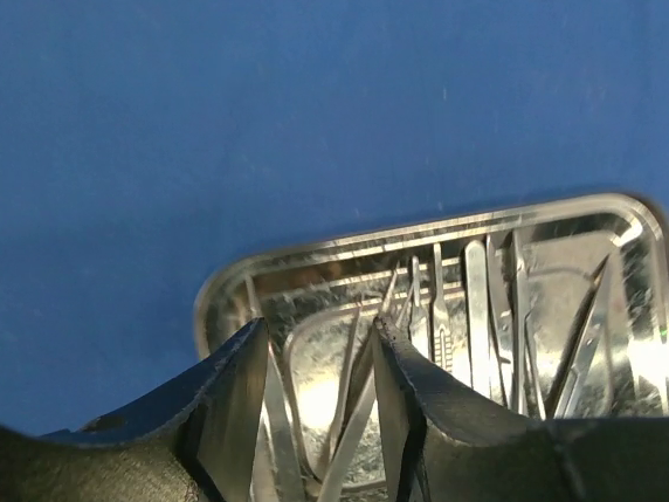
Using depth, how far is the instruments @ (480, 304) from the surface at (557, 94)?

About 0.12 metres

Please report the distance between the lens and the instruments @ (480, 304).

About 0.23 metres

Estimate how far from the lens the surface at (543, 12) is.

About 0.23 metres

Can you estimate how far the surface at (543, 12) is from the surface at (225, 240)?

About 0.20 metres

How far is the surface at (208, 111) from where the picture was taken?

About 0.21 metres

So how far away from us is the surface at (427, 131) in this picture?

About 0.22 metres

